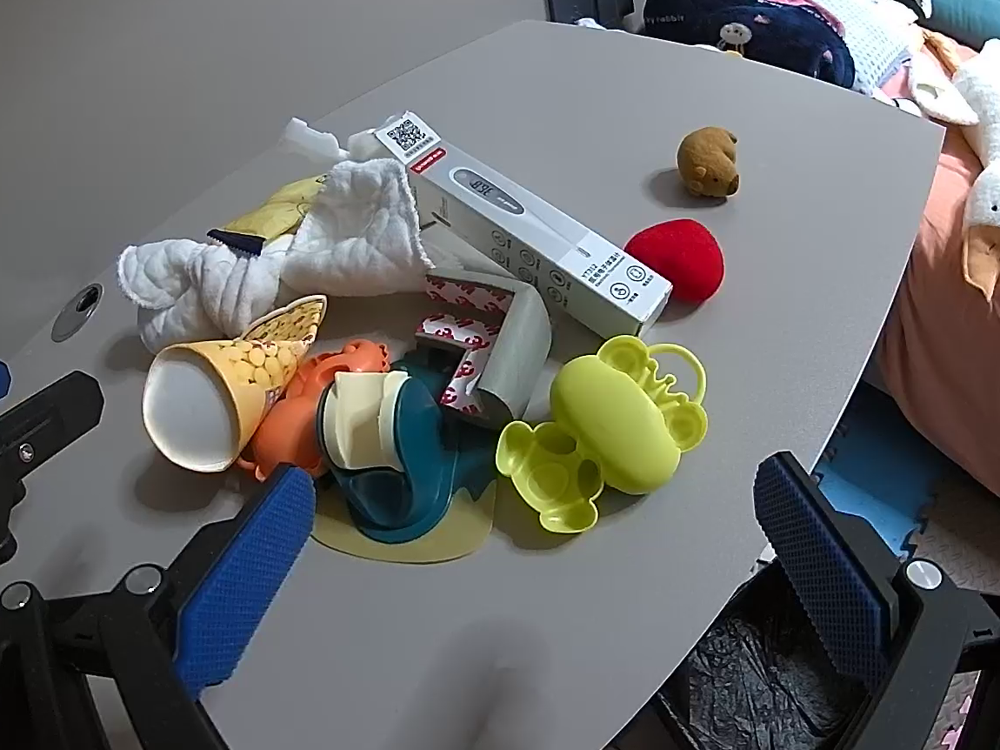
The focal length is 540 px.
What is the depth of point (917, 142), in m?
0.322
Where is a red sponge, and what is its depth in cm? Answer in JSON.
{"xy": [678, 257], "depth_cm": 24.0}
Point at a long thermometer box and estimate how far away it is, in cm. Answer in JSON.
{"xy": [530, 241], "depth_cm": 23.4}
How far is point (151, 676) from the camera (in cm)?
4.3
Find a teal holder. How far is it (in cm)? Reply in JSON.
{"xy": [391, 467], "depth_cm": 17.7}
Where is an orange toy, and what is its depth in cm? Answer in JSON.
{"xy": [290, 433], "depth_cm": 18.8}
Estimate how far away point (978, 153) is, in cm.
71.2
